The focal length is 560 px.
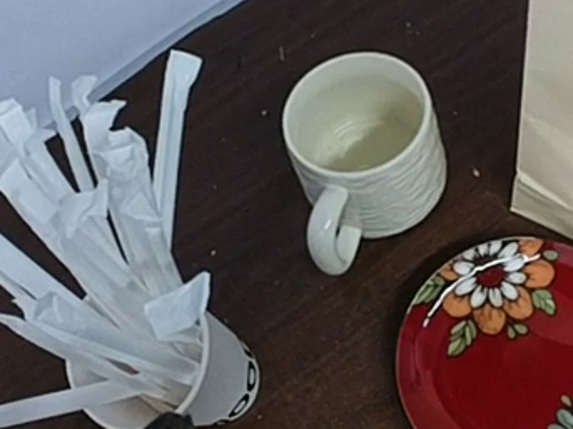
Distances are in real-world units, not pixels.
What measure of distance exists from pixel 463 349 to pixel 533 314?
49 mm

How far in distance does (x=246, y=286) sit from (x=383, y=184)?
13.4cm

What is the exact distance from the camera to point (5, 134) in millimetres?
228

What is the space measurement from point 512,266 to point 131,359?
0.784 ft

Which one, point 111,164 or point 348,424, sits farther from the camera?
point 348,424

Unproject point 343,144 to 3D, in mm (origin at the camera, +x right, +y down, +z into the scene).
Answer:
(40, -50, 398)

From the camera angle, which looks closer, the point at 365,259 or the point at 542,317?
the point at 542,317

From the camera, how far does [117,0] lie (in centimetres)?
49.5

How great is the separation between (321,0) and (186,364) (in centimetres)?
36.4

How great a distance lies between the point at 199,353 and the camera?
27.3cm

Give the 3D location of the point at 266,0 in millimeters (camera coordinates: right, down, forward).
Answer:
(-23, -204, 515)

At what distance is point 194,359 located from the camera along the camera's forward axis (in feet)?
0.889

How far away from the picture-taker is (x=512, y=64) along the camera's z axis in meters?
0.407

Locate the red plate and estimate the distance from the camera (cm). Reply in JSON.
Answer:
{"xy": [523, 364], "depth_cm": 31.3}

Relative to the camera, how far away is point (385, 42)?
45.1 cm

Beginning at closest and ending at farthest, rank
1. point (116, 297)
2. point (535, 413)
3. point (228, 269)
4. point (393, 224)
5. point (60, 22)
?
point (116, 297)
point (535, 413)
point (393, 224)
point (228, 269)
point (60, 22)

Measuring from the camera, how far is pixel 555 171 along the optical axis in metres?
0.276

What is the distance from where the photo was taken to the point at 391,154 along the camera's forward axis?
38.8 cm
